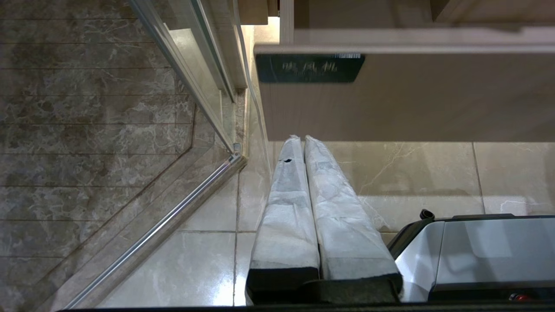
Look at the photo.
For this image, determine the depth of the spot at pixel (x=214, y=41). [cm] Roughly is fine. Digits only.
47

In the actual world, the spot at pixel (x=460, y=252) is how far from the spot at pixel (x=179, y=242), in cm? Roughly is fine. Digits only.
51

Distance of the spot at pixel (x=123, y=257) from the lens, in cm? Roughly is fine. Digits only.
57

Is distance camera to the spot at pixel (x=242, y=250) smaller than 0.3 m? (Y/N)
N

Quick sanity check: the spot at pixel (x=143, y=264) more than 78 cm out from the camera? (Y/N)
N

